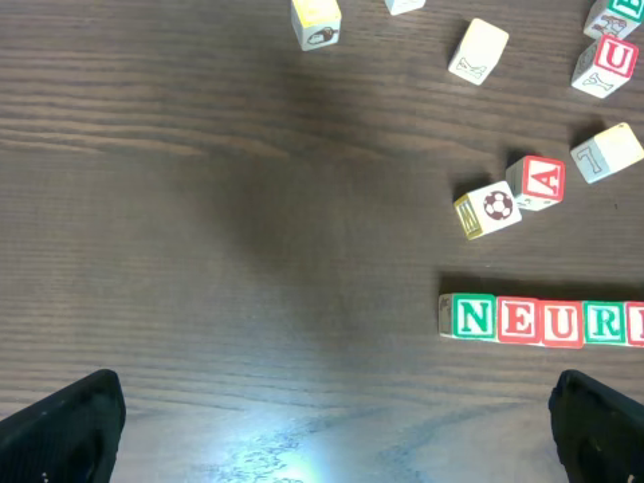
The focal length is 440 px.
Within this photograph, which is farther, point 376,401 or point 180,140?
point 180,140

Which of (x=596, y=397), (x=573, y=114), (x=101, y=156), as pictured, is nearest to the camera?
(x=596, y=397)

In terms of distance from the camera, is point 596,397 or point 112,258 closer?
point 596,397

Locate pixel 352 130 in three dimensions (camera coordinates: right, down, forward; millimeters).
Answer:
(23, -84, 332)

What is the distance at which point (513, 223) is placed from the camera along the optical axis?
11.60 inches

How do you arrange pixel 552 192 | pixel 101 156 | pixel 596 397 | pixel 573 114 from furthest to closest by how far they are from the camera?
pixel 573 114, pixel 101 156, pixel 552 192, pixel 596 397

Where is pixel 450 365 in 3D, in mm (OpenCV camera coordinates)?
(91, 88, 306)

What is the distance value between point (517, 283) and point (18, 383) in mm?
353

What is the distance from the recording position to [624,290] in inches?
12.64

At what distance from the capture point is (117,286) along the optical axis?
30.5 cm

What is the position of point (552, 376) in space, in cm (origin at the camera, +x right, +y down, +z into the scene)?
(16.6, 9.7, 30.8)

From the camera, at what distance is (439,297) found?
314 millimetres

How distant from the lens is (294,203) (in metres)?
0.321

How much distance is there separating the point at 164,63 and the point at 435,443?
0.341 metres

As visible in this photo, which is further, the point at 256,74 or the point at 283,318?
the point at 256,74

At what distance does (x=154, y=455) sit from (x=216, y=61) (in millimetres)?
286

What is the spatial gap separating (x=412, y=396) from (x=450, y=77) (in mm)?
246

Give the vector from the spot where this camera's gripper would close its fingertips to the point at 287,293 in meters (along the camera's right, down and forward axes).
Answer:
(-0.026, 0.003, 0.214)

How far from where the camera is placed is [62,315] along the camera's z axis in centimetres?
30.0

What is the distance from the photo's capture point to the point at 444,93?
0.341 metres

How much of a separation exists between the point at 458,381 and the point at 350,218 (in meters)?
0.139

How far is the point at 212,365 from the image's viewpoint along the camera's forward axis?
0.299 meters

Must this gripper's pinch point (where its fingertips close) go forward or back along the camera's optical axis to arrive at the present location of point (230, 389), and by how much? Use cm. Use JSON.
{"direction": "forward", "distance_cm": 20.2}

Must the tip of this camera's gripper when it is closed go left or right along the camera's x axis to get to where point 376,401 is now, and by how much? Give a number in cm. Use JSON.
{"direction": "right", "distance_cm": 3.6}

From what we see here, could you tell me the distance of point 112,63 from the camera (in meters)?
0.333

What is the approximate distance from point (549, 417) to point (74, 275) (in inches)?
13.71

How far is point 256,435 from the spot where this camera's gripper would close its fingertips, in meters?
0.224
